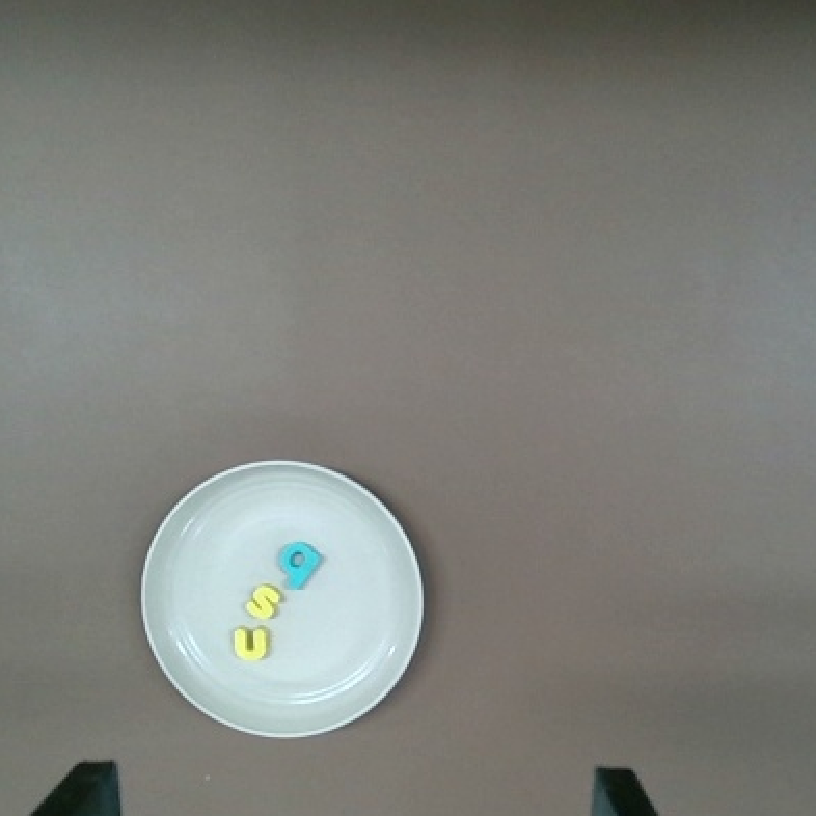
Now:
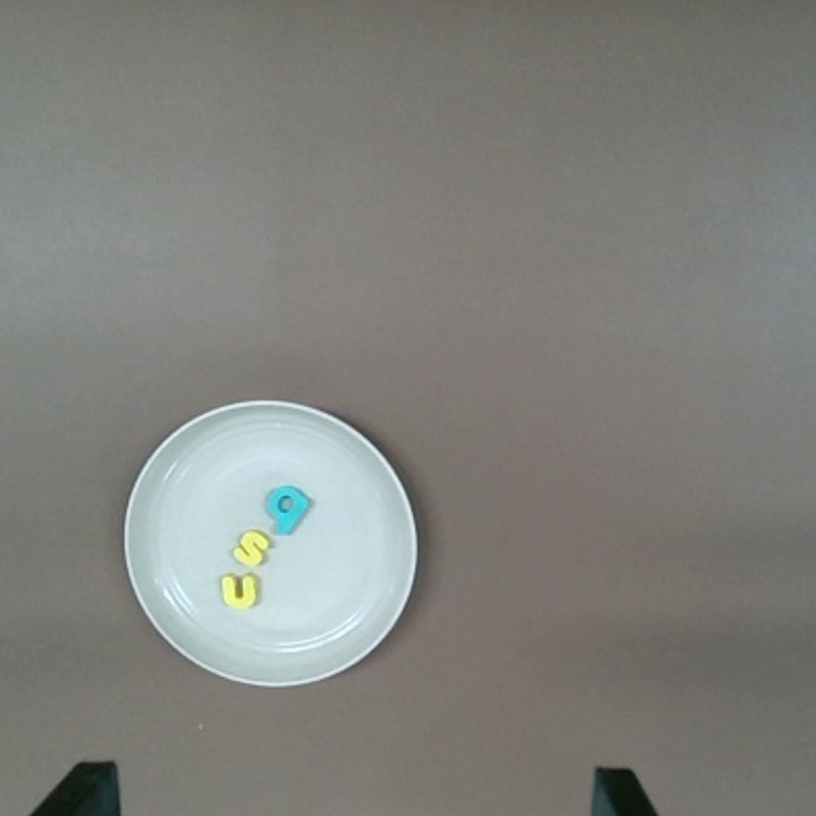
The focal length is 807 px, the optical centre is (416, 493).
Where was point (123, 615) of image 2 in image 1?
[136, 666]
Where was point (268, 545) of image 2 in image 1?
[280, 599]
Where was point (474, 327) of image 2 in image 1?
[479, 393]
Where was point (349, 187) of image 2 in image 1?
[363, 263]
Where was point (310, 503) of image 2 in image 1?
[321, 559]
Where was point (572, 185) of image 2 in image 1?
[571, 264]
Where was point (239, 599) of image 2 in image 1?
[250, 651]
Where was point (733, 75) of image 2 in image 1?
[719, 167]
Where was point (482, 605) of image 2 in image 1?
[485, 659]
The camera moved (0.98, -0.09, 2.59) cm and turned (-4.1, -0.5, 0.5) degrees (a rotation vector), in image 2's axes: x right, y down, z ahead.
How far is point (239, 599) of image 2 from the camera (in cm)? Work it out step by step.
Same point in image 1: (250, 651)
Lens distortion: small
Without the rotation = (250, 651) rotated by (4.1, 0.5, -0.5) degrees = (260, 593)
Disparity in x = 260 - 239 = 21 px
Pixels from centre = 260 - 416 = -156 px
Depth = (focal length · move right - pixels from centre · move ahead) / disparity = (807 · 0.98 - (-156) · 2.59) / 21 = (790.86 - (-404.04)) / 21 = 1194.9 / 21 = 56.9 cm
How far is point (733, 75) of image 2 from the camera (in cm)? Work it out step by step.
Same point in image 1: (719, 167)
Lens distortion: small
Without the rotation = (719, 167) rotated by (4.1, 0.5, -0.5) degrees = (734, 94)
Disparity in y = 94 - 75 = 19 px
Pixels from centre = 94 - 493 = -399 px
Depth = (focal length · move down - pixels from centre · move ahead) / disparity = (807 · (-0.09) - (-399) · 2.59) / 19 = (-72.63 - (-1033.41)) / 19 = 960.78 / 19 = 50.6 cm
